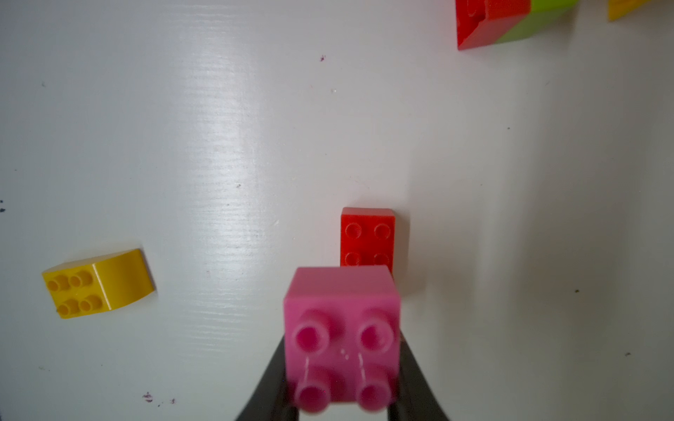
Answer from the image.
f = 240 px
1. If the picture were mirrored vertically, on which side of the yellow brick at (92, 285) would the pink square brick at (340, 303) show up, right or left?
right
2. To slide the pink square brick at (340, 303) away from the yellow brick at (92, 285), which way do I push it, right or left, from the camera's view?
right
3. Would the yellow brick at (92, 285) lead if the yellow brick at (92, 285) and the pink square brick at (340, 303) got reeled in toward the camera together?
no
